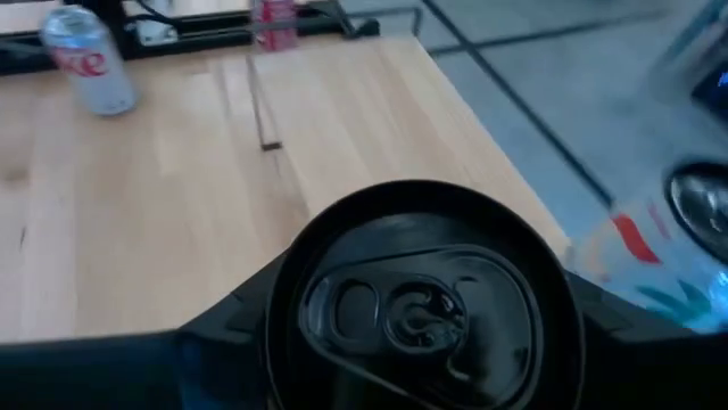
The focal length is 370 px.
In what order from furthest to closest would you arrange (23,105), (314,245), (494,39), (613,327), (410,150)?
(494,39), (23,105), (410,150), (314,245), (613,327)

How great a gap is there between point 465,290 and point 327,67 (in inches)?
13.71

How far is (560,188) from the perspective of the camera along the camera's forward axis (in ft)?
5.18

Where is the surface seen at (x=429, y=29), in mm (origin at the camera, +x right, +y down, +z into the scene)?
(390, -1036, 2164)

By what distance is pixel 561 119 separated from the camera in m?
1.82

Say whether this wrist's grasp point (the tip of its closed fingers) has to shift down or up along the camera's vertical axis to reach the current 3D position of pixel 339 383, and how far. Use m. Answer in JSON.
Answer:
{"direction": "down", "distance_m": 0.020}

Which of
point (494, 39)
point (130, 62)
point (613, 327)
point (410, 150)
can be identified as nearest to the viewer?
point (613, 327)

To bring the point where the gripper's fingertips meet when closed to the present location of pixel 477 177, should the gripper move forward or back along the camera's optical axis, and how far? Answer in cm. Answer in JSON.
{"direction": "forward", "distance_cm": 21.8}

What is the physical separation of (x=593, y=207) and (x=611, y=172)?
0.843 feet

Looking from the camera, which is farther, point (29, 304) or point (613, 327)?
point (29, 304)

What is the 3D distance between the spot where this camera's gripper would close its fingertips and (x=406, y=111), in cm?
28.1

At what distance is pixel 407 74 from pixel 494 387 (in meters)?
0.37

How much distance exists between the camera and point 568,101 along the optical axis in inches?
74.83

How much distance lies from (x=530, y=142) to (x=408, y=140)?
1.56m

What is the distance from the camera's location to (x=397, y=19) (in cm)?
216.2

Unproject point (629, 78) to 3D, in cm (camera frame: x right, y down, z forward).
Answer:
(150.2, -71.8, 206.4)

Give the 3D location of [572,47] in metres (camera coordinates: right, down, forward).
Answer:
(1.253, -0.945, 2.191)

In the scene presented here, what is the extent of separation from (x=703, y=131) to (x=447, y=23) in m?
1.46

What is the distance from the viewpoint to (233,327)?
6.4 cm

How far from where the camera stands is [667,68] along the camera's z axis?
2.14 m

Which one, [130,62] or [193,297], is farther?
[130,62]

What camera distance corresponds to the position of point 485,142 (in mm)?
352

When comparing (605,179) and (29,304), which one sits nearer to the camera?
(29,304)

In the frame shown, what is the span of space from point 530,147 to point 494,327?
1793 millimetres

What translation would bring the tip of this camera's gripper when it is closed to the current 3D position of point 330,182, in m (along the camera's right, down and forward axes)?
(-0.038, -0.037, 0.199)

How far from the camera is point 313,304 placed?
8.7cm

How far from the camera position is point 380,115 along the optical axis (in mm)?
358
